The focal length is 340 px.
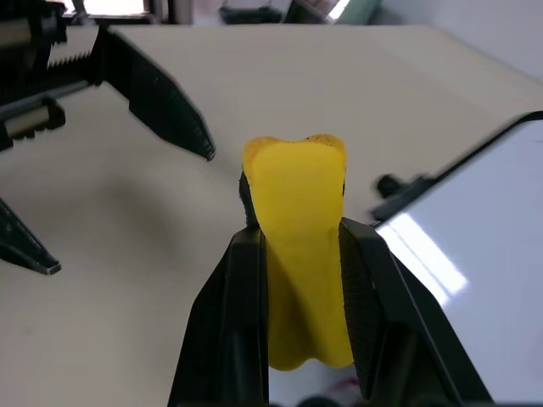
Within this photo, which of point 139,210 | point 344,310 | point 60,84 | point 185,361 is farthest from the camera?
point 139,210

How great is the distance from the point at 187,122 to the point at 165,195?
3.41 inches

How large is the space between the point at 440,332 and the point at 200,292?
48 mm

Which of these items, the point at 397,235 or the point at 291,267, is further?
the point at 397,235

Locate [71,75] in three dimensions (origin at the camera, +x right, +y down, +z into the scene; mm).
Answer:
(-91, -59, 155)

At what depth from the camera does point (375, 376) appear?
0.225 feet

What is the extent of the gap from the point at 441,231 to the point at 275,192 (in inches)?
3.91

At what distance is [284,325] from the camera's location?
0.092 meters

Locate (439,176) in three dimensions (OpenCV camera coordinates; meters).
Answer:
(0.086, -0.013, 0.166)

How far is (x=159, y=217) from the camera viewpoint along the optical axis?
21.9 cm

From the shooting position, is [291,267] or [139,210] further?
[139,210]

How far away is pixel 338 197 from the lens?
0.317ft

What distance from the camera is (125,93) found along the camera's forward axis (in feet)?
0.532

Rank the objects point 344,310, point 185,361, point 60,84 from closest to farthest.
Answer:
1. point 185,361
2. point 344,310
3. point 60,84

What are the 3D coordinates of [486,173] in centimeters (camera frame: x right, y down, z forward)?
(10.3, -1.4, 15.5)

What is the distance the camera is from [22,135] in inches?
5.74

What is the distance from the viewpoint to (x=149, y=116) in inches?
6.02

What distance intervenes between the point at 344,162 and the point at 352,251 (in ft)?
0.097

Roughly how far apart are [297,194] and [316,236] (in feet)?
0.043

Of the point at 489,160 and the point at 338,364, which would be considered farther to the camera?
the point at 489,160

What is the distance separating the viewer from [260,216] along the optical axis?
0.094 metres

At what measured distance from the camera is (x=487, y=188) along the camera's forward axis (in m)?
0.152
